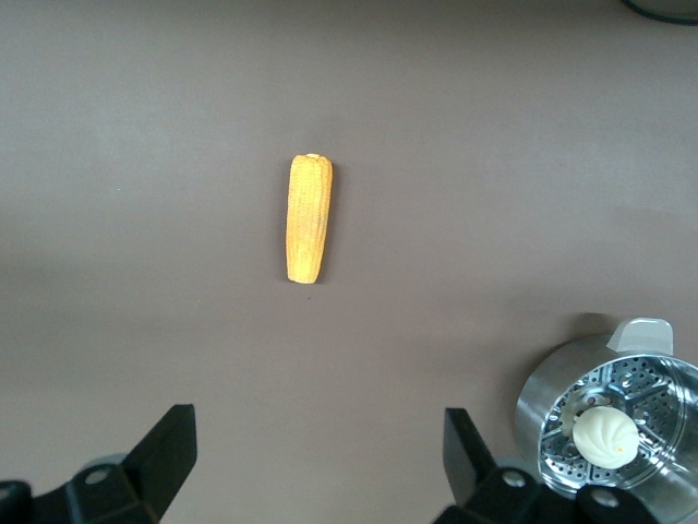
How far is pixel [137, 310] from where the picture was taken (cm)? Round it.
Around 56 cm.
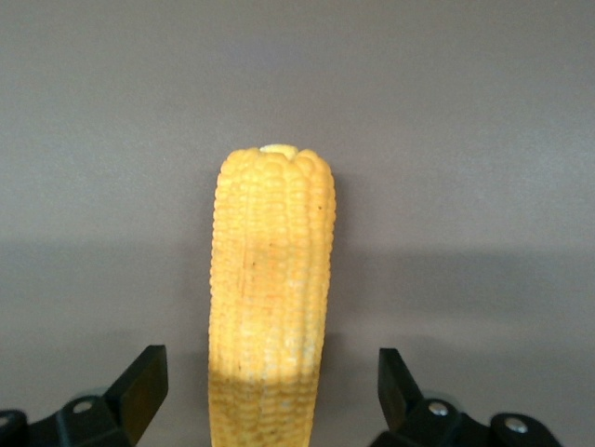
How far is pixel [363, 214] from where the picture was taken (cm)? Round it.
Around 18 cm.
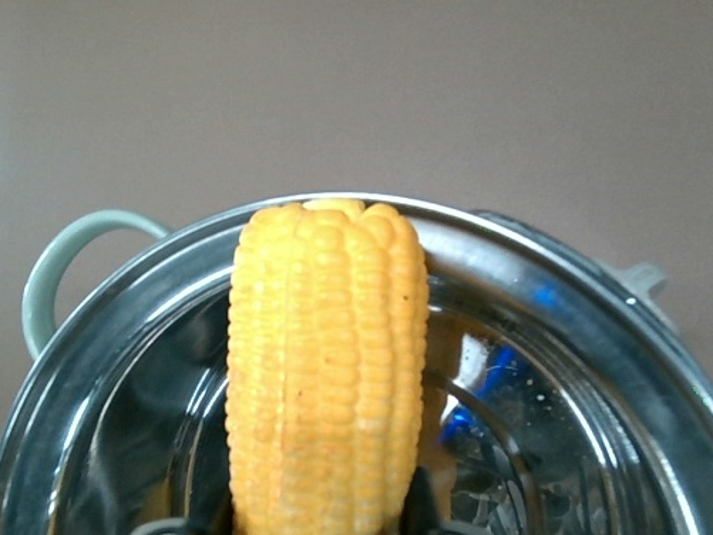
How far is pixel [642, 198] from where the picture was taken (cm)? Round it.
Around 27 cm.
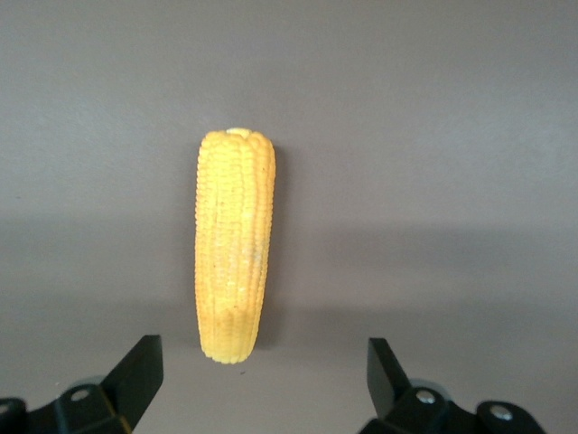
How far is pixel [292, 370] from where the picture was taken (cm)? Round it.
Around 27 cm.
